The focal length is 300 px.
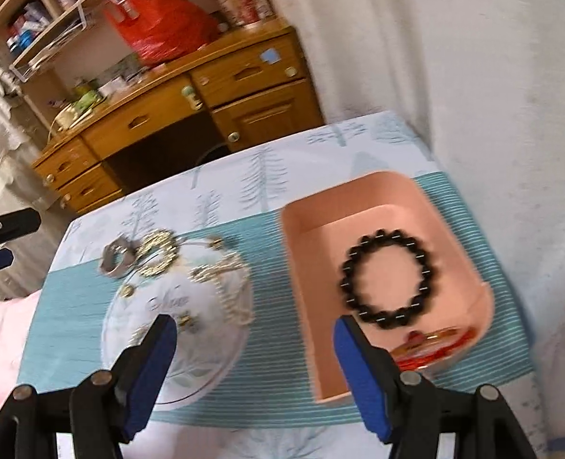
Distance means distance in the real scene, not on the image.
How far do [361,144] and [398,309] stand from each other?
237 mm

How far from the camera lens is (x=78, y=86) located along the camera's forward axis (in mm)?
1103

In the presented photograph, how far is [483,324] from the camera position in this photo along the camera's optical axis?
151 millimetres

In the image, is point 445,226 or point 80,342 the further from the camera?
point 80,342

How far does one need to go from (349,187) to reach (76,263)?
457mm

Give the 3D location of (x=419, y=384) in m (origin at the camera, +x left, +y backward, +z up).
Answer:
(-0.041, -0.070, -0.044)

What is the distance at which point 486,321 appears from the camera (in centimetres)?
14.9

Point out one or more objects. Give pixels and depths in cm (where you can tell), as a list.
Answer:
- round clear plate [201,372]
- pink tray [387,219]: 28.3 cm
- red bangle [436,341]
- black bead bracelet [390,279]

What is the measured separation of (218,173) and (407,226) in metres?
0.284

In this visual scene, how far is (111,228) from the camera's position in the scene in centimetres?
44.1

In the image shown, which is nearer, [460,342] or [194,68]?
[460,342]

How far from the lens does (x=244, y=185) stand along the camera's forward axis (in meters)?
0.391

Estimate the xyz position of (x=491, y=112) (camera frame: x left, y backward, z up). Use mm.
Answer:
(-156, -162, 87)

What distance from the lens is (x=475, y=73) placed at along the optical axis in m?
0.157

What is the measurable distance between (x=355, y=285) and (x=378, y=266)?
28 mm

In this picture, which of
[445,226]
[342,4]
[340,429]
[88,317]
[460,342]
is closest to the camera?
[460,342]

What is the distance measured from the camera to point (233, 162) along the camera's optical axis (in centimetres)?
43.7

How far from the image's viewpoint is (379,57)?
0.428m
